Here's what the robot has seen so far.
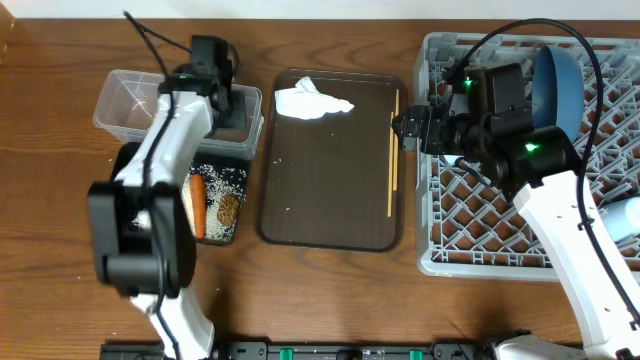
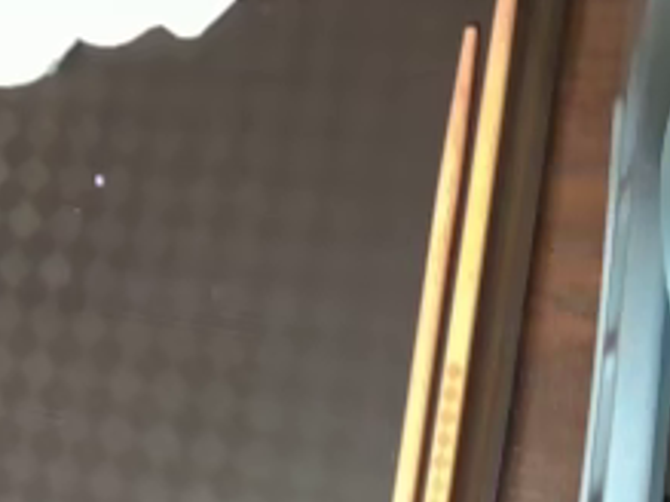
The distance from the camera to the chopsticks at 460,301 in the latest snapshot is 320 mm.
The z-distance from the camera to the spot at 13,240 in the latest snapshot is 368 mm.
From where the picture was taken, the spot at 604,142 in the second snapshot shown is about 319 mm away.
